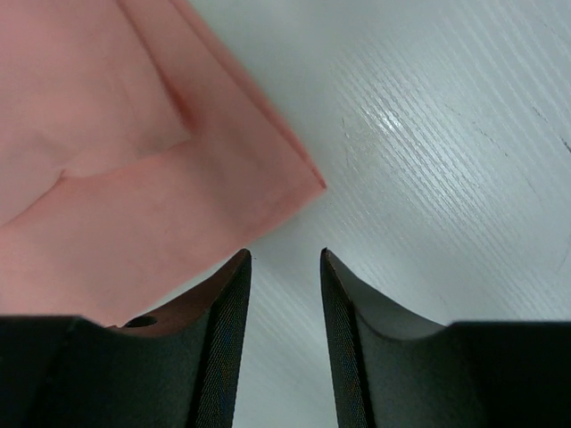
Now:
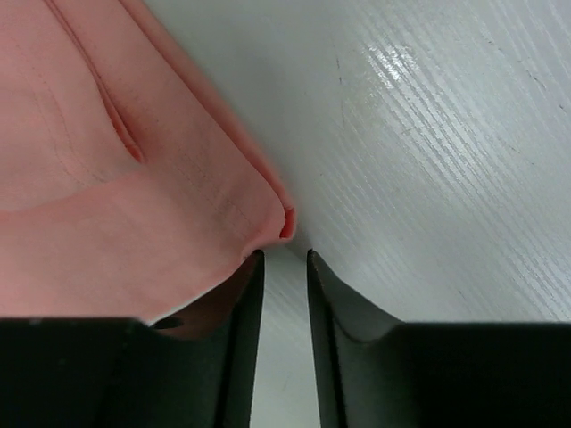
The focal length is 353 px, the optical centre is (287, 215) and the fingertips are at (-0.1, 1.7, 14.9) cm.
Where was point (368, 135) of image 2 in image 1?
[366, 174]
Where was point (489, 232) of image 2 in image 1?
[461, 248]
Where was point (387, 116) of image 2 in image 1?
[380, 160]
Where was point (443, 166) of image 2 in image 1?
[423, 197]
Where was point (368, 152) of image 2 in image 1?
[366, 187]
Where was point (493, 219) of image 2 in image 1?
[463, 238]
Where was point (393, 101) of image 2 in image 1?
[384, 149]
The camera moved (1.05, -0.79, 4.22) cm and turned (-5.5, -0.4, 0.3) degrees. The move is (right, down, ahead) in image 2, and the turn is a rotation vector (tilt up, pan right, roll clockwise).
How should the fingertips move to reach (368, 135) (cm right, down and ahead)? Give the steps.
Same point in image 1: (366, 174)
Lens distortion: small
With the camera's turn undone = (366, 174) rotated by (5.5, 0.4, -0.3) degrees = (370, 139)
Shift in y = 139 - 135 = 4 px, too small to triangulate
Estimated depth ~ 13.5 cm
Right of the camera = (x - centre x) * depth / focal length = (368 - 287) * 13.5 / 353 = 3.1 cm
Down from the camera = (y - centre y) * depth / focal length = (135 - 215) * 13.5 / 353 = -3.1 cm
Offset = (right, down, depth) - fingertips = (3.1, -3.1, 13.5) - (-0.1, 1.7, 14.9) = (3.2, -4.8, -1.4) cm
Would closing now pinch that exact spot? no
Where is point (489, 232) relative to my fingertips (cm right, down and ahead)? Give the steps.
Same point in image 1: (461, 248)
Lens distortion: small
With the camera's turn undone = (461, 248) rotated by (5.5, 0.4, -0.3) degrees = (463, 213)
Shift in x = 463 - 489 = -26 px
Pixels from centre = 463 - 287 = 176 px
Depth = (focal length * move right - pixels from centre * move ahead) / shift = (353 * 1.05 - 176 * 4.22) / (-26) = (370.65 - 742.72) / (-26) = -372.07 / (-26) = 14.3 cm
Right of the camera = (x - centre x) * depth / focal length = (489 - 287) * 14.3 / 353 = 8.2 cm
Down from the camera = (y - centre y) * depth / focal length = (232 - 215) * 14.3 / 353 = 0.7 cm
Offset = (right, down, depth) - fingertips = (8.2, 0.7, 14.3) - (-0.1, 1.7, 14.9) = (8.3, -1.0, -0.6) cm
Would closing now pinch that exact spot? no
